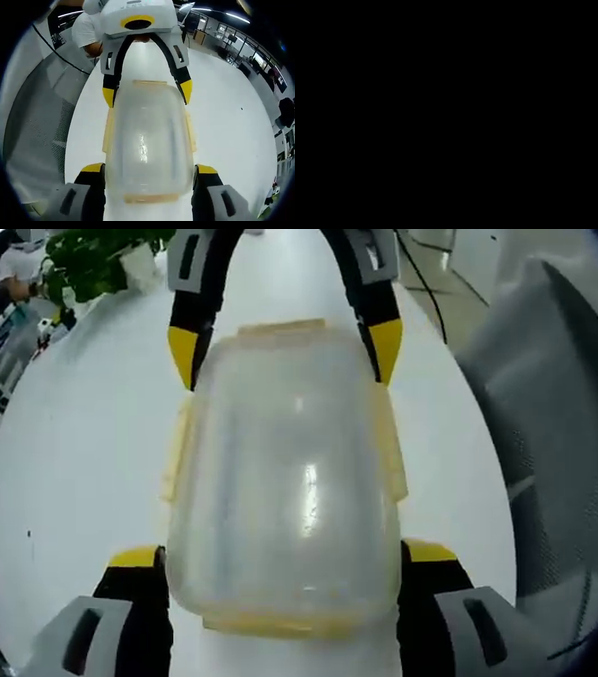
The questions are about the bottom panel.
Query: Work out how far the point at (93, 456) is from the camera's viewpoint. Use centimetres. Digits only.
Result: 20.4
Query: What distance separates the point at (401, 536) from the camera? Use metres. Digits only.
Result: 0.159
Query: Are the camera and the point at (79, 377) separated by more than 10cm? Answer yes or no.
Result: Yes
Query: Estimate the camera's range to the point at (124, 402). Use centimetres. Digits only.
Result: 23.0
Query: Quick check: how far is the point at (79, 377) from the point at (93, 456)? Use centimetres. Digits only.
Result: 20.6
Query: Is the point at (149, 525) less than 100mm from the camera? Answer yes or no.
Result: No
